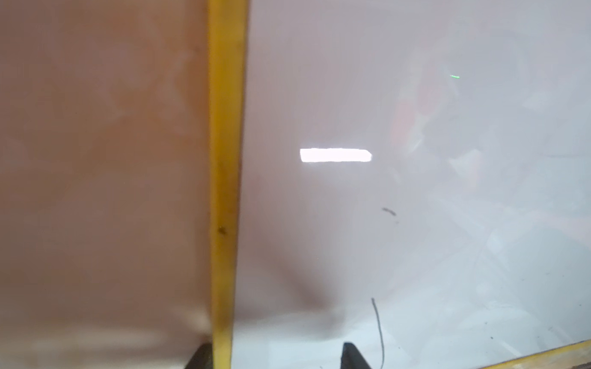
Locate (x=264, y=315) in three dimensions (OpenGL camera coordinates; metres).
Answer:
(-0.010, -0.040, -0.092)

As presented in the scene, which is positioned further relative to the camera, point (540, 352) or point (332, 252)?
point (540, 352)

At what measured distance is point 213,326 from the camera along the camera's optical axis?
0.087 m

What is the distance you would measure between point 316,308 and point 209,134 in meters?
0.069

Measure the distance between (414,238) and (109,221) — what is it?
0.082 m

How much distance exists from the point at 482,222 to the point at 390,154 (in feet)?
0.154

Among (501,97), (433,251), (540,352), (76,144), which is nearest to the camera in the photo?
(76,144)

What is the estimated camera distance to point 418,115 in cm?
6.5

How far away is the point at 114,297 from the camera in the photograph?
70 millimetres

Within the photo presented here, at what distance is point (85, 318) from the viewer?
0.071m

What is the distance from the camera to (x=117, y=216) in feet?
0.193

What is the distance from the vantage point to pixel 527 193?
0.092 meters

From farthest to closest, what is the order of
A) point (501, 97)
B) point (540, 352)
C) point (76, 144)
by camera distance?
point (540, 352) → point (501, 97) → point (76, 144)

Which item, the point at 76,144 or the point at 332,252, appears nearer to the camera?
the point at 76,144

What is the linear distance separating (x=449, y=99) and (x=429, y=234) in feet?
0.136

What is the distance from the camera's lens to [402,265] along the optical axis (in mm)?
97

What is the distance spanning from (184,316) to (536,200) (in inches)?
4.48

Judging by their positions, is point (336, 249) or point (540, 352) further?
point (540, 352)

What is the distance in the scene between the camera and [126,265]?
0.066m

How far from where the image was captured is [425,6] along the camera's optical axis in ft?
0.173

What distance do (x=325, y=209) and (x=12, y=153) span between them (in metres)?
0.063

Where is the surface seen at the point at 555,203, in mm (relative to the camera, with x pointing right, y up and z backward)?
(85, -6, -100)

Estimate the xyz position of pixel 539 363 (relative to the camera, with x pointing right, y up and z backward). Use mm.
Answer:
(171, -119, -209)
